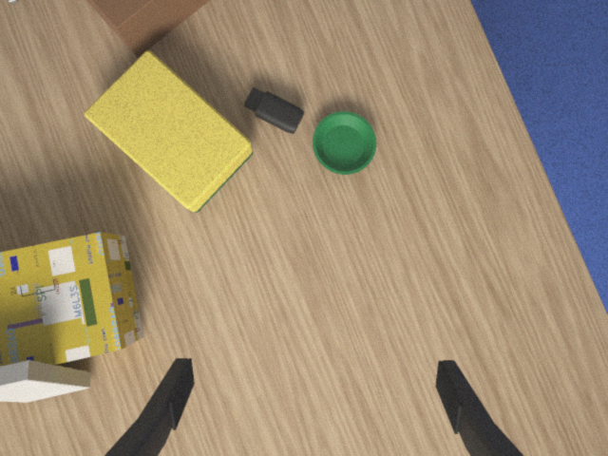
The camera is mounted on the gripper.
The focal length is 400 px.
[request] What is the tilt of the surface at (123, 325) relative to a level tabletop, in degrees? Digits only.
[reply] 90
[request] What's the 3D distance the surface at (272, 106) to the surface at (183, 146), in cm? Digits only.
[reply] 8
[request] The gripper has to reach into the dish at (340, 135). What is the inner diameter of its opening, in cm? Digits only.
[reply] 5
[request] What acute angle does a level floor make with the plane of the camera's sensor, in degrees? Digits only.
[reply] 6
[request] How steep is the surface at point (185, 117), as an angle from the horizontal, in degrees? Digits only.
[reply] 0
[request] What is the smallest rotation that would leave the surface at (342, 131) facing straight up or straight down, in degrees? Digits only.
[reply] 0
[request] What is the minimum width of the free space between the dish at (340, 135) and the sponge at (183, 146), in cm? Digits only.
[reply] 5
